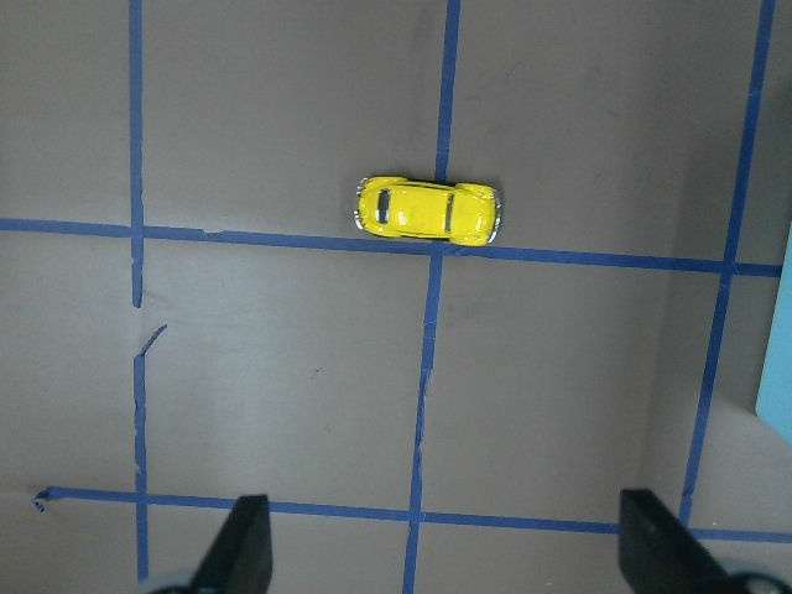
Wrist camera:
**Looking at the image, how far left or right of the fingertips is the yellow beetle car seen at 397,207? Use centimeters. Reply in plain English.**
The lateral shift required before the jaws line up with the yellow beetle car seen at 397,207 is 1.3 cm to the left.

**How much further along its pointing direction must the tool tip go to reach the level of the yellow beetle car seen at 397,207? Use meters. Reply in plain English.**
The forward offset of the yellow beetle car seen at 397,207 from the gripper's fingertips along the approach axis is 0.298 m.

